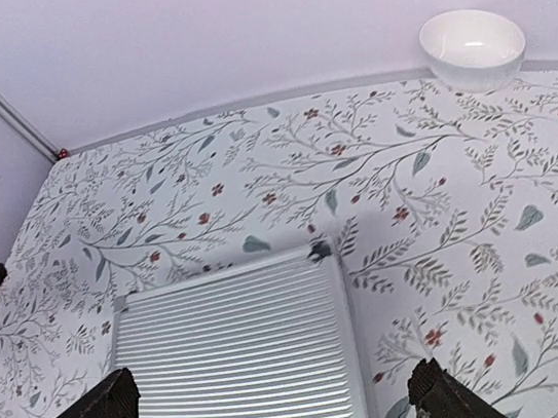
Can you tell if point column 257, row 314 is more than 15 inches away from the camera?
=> No.
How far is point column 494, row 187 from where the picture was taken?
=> 10.9 inches.
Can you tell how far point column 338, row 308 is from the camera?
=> 8.4 inches.
